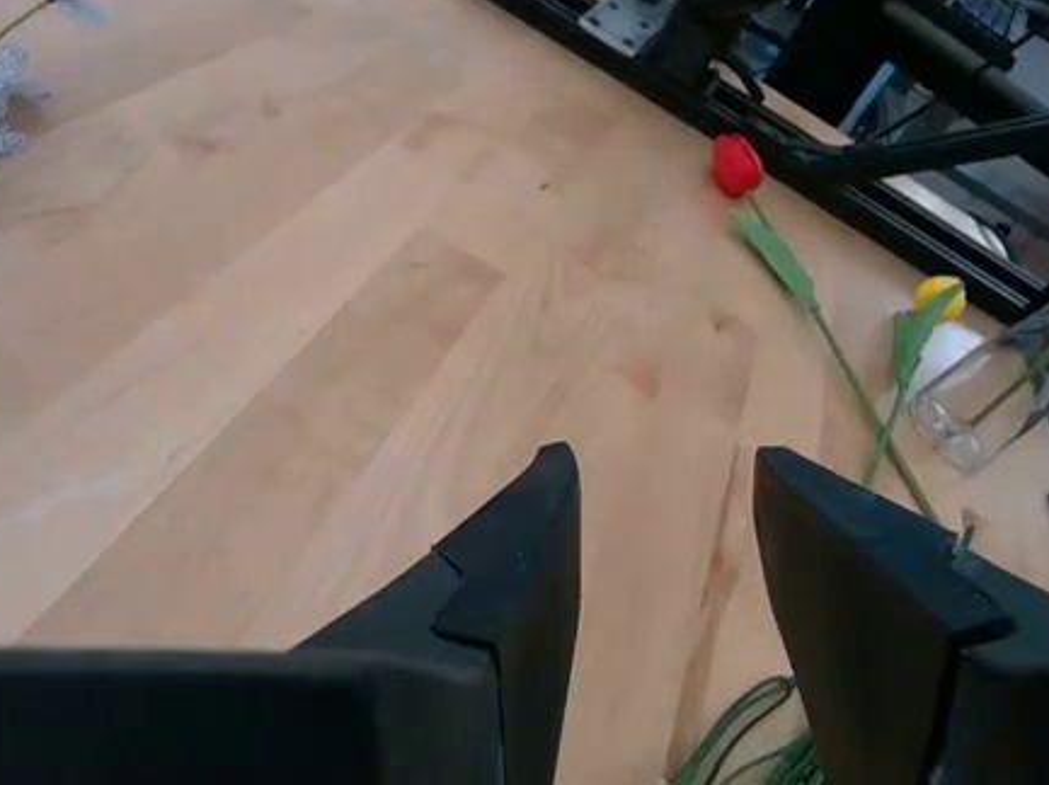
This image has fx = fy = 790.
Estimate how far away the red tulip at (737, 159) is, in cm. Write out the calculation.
Actual size ≈ 4.6 cm
Opposite edges: (737, 134), (737, 197)
Apparent size = 197 − 134 = 63 px
Distance from the camera = focal length × actual size / apparent size = 790 × 4.6 / 63 = 57.7 cm
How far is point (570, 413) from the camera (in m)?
0.35
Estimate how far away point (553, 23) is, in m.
0.59
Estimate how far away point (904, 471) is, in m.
0.43
